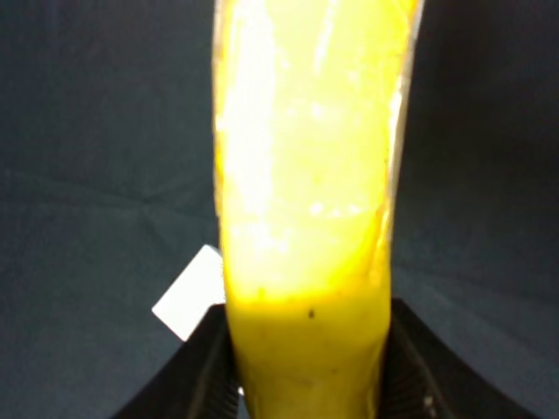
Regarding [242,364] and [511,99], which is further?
[511,99]

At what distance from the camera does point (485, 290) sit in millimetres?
308

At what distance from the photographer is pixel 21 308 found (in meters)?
0.315

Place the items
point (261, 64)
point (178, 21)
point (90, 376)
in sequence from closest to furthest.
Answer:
point (261, 64) < point (90, 376) < point (178, 21)

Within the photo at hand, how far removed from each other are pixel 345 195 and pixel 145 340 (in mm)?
253

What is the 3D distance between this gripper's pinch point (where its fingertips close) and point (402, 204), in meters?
0.207

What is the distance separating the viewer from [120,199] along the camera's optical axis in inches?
12.68

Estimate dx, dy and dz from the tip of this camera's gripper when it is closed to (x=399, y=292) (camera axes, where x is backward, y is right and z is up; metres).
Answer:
(-0.186, 0.064, -0.017)

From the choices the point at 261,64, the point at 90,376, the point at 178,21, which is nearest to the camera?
the point at 261,64

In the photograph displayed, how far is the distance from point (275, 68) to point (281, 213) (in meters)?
0.023

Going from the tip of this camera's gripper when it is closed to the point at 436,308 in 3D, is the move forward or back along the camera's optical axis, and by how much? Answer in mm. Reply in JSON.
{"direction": "forward", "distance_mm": 184}

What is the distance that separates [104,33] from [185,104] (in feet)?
0.229

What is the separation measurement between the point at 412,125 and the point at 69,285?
226 millimetres

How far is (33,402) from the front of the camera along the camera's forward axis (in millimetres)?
307

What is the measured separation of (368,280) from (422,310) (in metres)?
0.232

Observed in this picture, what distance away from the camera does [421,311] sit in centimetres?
30.7

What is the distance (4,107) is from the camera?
333 mm

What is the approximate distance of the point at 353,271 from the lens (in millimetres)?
88

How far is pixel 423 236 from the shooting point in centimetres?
31.3

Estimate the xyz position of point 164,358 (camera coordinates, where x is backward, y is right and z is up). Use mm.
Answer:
(-308, -69, -84)

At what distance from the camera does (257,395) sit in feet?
0.291

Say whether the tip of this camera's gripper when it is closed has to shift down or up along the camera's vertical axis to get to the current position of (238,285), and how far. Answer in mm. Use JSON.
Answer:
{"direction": "up", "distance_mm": 18}

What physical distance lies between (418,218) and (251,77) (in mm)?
245

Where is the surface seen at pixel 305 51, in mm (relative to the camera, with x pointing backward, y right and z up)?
(-83, 3, 25)

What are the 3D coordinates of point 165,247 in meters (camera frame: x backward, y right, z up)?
(-0.317, -0.071, -0.021)

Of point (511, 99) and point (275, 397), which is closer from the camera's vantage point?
point (275, 397)

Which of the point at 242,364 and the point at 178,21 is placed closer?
the point at 242,364
